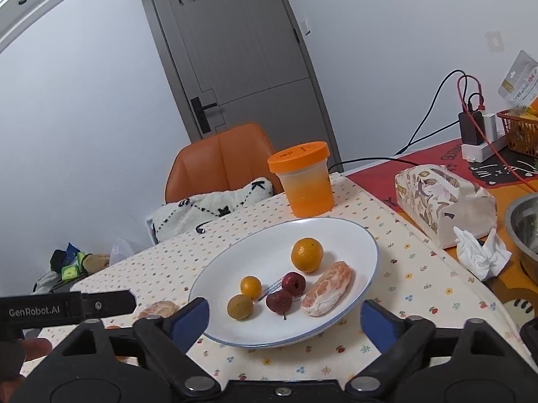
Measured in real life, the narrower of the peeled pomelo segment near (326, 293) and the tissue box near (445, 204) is the peeled pomelo segment.
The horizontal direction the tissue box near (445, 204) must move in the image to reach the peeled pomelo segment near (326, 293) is left.
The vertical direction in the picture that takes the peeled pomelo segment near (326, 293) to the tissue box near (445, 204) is up.
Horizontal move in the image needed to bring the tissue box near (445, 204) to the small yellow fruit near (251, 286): left.
